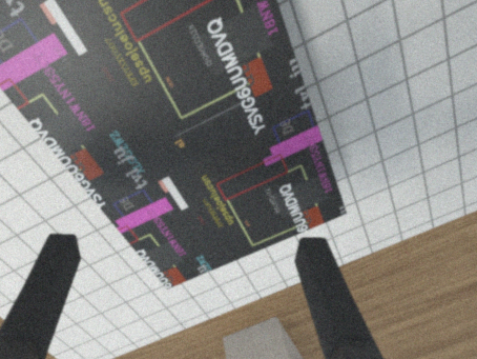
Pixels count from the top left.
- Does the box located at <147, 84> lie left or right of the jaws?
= left
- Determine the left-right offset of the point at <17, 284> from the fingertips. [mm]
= left by 121
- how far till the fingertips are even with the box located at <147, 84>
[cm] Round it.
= 5
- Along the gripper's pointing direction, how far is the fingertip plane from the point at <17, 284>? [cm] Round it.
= 8
